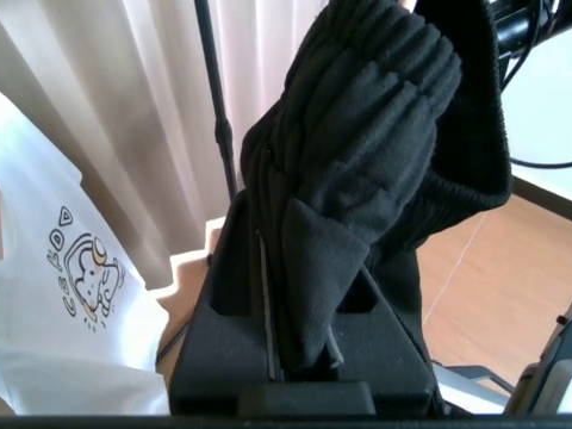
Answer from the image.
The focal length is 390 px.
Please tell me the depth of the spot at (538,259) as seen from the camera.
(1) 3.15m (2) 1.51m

2

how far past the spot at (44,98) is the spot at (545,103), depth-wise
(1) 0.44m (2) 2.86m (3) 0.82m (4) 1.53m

3

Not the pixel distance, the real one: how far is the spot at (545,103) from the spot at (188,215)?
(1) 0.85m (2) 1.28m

2

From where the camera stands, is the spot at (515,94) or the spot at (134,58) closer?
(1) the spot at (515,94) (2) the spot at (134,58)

2

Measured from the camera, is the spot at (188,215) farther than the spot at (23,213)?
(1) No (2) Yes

2

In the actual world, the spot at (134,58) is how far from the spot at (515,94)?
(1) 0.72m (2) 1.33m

2

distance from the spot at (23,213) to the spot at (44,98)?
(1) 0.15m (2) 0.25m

2

